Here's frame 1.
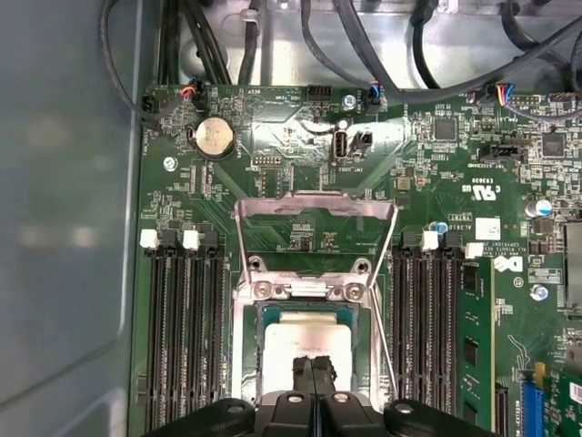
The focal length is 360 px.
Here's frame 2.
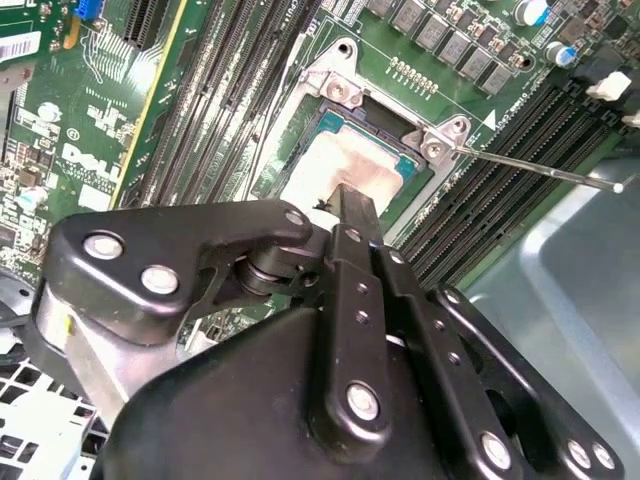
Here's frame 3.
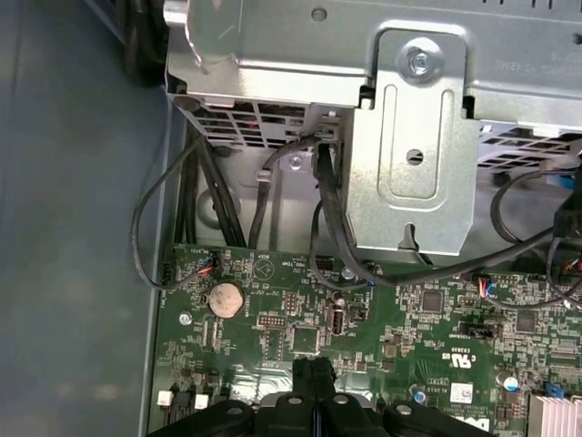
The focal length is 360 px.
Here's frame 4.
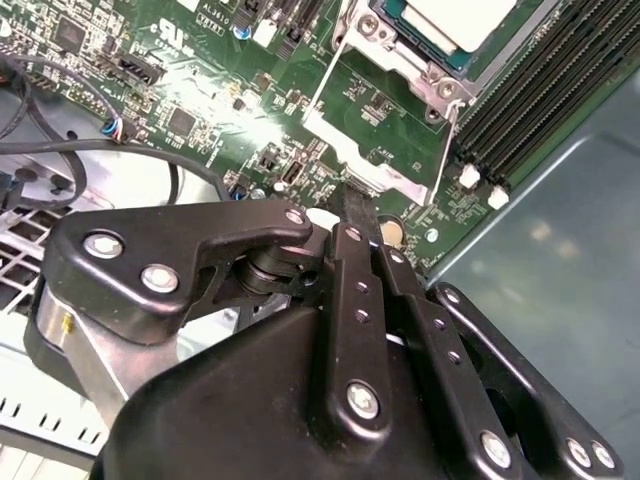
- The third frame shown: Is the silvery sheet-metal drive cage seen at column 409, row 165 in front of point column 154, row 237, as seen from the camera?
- Yes.
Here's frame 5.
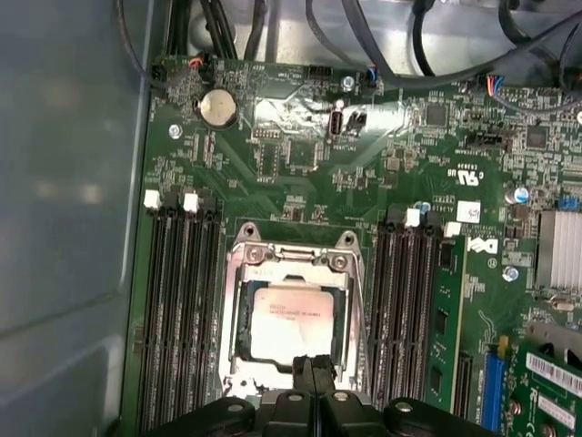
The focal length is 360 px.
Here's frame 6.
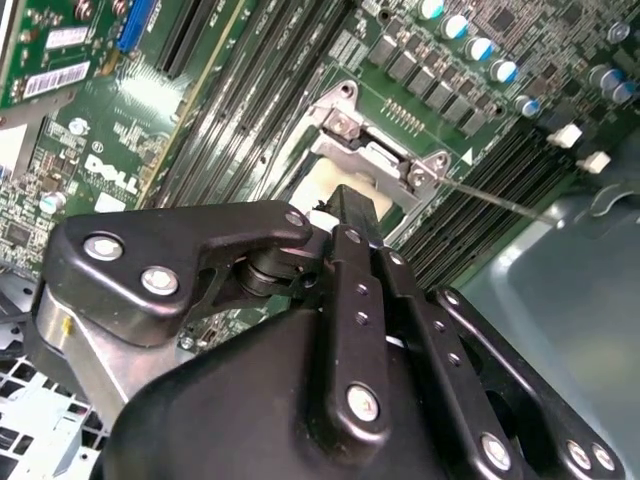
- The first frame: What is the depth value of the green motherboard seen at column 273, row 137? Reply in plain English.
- Maybe 19 cm.
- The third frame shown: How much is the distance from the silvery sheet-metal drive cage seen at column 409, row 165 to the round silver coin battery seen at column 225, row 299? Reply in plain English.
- My estimate is 13 cm.
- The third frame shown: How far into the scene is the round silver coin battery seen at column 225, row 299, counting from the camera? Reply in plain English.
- 21 cm or so.
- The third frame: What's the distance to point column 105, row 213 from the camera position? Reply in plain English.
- 15 cm, roughly.
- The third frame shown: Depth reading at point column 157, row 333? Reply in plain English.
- Approximately 21 cm.
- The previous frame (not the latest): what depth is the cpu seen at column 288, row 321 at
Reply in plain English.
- About 19 cm from the camera.
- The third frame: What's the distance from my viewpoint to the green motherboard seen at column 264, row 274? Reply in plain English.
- 22 cm from the camera.
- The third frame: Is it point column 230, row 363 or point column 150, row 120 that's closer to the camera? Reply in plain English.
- That's point column 150, row 120.
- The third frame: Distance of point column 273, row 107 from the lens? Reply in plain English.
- That's 15 cm.
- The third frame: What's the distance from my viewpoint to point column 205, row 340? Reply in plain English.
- It's roughly 21 cm from the lens.
